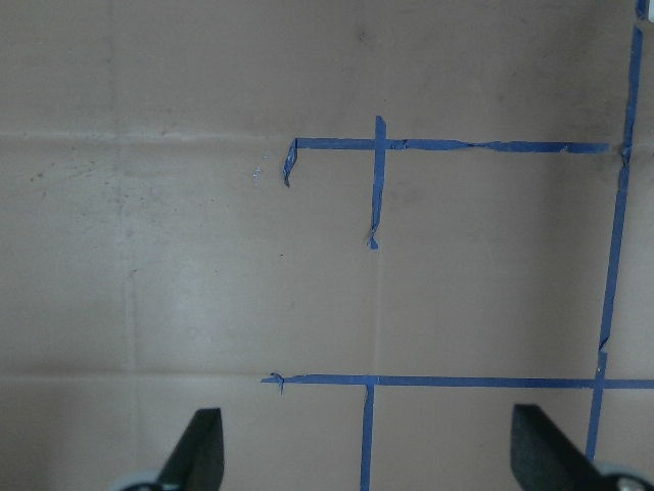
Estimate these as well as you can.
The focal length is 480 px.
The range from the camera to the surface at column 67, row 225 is 18.5 in.
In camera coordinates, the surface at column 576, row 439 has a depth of 20.0 in.
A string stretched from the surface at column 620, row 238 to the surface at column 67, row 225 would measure 21.7 in.
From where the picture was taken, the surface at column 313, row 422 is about 19.9 in away.
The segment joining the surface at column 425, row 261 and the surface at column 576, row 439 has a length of 10.2 in.
